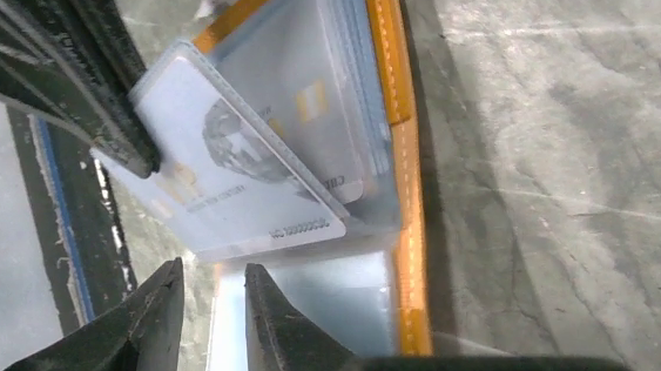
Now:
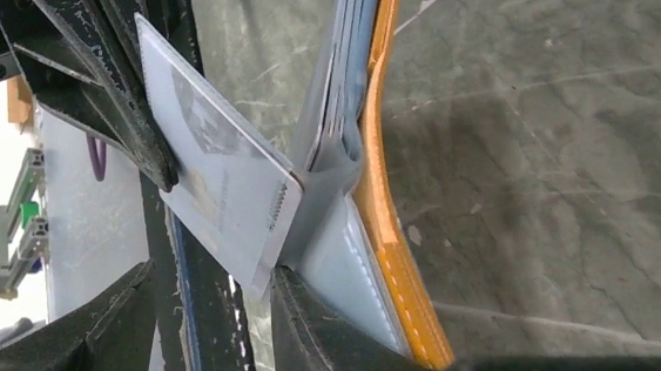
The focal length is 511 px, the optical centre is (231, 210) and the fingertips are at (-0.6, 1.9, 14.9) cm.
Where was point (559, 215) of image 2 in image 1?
[489, 218]
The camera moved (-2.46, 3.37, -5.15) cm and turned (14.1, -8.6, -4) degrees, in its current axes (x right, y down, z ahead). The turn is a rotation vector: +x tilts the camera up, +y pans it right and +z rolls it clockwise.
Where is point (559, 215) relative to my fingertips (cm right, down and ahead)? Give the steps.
Same point in image 1: (489, 218)
Lens distortion: small
With the camera's turn undone = (489, 218) rotated by (-14.1, 8.6, 4) degrees = (602, 378)
Shift in y = 378 − 215 = 163 px
Pixels from centre = 378 − 210 = 168 px
Depth = (focal length × move down − pixels from centre × move ahead) / shift = (511 × 3.37 − 168 × (-5.15)) / 163 = (1722.07 − (-865.2)) / 163 = 2587.27 / 163 = 15.9 cm
Right of the camera ≈ 10.4 cm
Down from the camera ≈ 0.2 cm
From the fingertips = (right, down, depth) − fingertips = (10.4, 0.2, 15.9) − (-0.6, 1.9, 14.9) = (11.0, -1.7, 1.0) cm
Between the fingers? no
